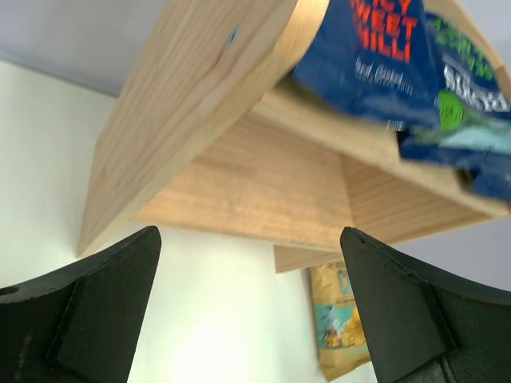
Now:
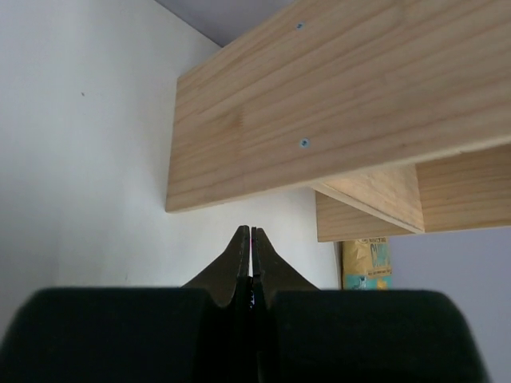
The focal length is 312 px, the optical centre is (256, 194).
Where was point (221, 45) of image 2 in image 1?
hidden
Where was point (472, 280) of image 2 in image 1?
hidden
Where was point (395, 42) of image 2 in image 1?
[151, 91]
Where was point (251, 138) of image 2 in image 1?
[106, 186]
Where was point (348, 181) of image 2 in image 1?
[187, 212]
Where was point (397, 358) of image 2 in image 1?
on the gripper
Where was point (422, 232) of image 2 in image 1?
hidden
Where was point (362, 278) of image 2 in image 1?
[330, 308]
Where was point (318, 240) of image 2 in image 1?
[277, 271]
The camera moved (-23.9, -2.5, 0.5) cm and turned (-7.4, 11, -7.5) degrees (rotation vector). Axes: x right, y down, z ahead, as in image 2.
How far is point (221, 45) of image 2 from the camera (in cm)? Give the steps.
Match in image 1: hidden, so can't triangulate
Depth by eye ≈ 54.2 cm
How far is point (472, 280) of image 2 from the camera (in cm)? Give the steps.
Match in image 1: hidden, so can't triangulate
Depth by eye ≈ 81.8 cm
